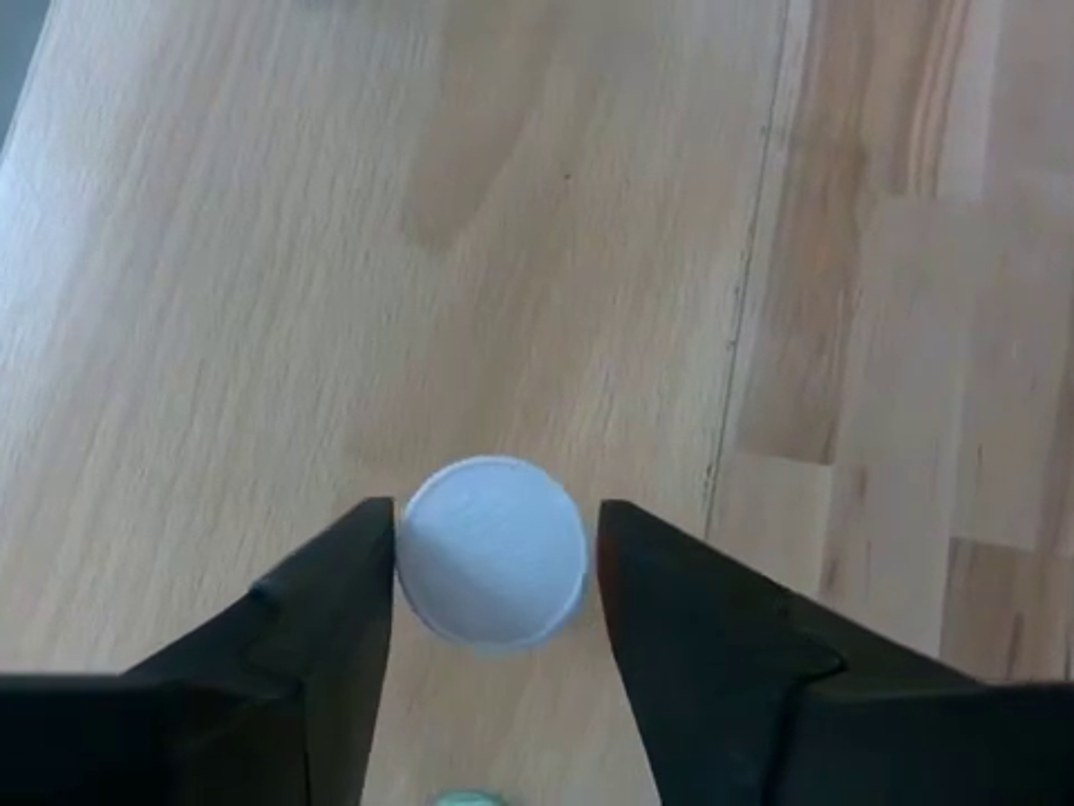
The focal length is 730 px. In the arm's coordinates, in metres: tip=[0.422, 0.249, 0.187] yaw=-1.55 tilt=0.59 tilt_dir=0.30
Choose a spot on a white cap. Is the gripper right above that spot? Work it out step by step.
White cap: pixel (491, 549)
Going straight down, the gripper lands at: (510, 535)
Error right in the image ≈ -0.001 m
Error up in the image ≈ -0.002 m
Image right, in the arm's axes = (cos(yaw), sin(yaw)) = (cos(-1.55), sin(-1.55)) = (0.021, -1.000)
Image up, in the arm's axes = (-sin(yaw), cos(yaw)) = (1.000, 0.021)
Move = error right × image right + error up × image up = -0.001 × (0.021, -1.000) + (-0.002) × (1.000, 0.021) = (-0.002, 0.001) m
New position = tip + move = (0.422, 0.249) + (-0.002, 0.001) = (0.420, 0.250) m
Distance to move = √((-0.002)² + 0.001²) = 0.002 m
Lined up (within 0.02 m)? 0.002 < 0.02, so yes
